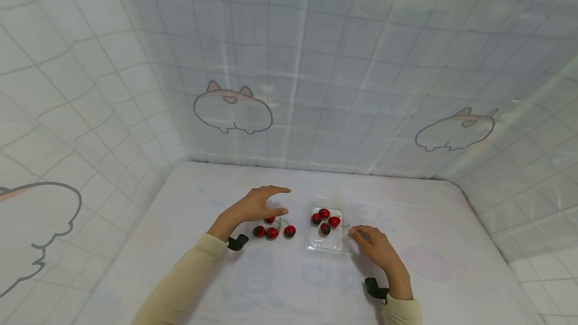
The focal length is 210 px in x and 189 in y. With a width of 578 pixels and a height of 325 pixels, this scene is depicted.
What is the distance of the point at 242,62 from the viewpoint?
449mm

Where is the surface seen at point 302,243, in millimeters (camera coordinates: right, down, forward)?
(15, 240, 565)

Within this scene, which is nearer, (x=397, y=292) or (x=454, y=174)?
(x=397, y=292)

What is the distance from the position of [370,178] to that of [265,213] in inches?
17.47

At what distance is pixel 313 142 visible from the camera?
628 millimetres

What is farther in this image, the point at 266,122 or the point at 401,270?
the point at 266,122

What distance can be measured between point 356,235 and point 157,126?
24.87 inches

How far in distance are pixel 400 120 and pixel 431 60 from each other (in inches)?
6.49

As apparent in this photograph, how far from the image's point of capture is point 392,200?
686 mm

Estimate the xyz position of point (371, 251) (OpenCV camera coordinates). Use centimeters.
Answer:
(16.9, 22.6, 47.8)

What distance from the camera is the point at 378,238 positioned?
1.627 feet

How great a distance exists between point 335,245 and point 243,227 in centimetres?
25.9

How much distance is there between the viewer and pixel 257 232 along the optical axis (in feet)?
1.86

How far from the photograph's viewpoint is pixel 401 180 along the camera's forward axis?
29.98 inches

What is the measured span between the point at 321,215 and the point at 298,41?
47.6 cm

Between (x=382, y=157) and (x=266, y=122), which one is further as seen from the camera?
(x=382, y=157)

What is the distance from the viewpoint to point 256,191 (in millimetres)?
539

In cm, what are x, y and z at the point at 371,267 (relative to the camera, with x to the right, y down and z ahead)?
(18.8, 29.4, 52.9)

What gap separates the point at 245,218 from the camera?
447 millimetres

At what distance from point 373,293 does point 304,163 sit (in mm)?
436

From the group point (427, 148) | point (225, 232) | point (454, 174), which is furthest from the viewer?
point (454, 174)

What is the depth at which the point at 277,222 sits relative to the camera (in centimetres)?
60.0

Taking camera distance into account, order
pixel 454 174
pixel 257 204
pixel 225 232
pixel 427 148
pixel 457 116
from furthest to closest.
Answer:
pixel 454 174 > pixel 427 148 > pixel 457 116 > pixel 257 204 > pixel 225 232
